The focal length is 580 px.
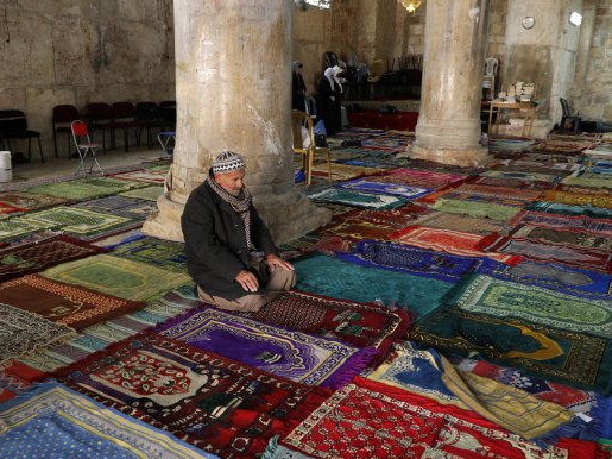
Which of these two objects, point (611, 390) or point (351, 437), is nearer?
point (351, 437)

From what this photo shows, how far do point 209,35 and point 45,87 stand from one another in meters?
5.67

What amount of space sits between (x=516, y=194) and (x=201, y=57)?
179 inches

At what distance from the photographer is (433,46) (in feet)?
31.1

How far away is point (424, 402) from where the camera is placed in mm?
2670

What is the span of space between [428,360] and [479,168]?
6.75 meters

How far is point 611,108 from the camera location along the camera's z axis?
621 inches

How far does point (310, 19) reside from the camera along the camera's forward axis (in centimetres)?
1451

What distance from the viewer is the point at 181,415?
254 centimetres

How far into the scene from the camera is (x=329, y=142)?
468 inches

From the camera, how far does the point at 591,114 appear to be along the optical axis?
16.1 metres

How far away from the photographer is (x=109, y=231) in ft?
17.5

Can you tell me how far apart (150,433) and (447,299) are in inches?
90.4

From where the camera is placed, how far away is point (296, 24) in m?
14.0

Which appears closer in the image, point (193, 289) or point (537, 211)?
point (193, 289)

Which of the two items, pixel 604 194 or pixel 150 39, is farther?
pixel 150 39

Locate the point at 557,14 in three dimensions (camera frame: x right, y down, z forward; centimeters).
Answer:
(538, -458, 1273)

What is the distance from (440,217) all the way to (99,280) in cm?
362

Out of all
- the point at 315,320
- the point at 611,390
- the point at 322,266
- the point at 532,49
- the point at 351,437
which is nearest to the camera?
the point at 351,437

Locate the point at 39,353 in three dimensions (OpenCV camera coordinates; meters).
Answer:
(-1.43, 0.67, 3.03)

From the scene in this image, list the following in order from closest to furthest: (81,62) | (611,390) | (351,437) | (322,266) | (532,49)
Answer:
(351,437), (611,390), (322,266), (81,62), (532,49)

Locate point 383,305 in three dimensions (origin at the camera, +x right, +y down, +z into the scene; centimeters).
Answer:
(51, 50, 381)

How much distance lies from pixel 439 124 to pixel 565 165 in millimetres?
2168
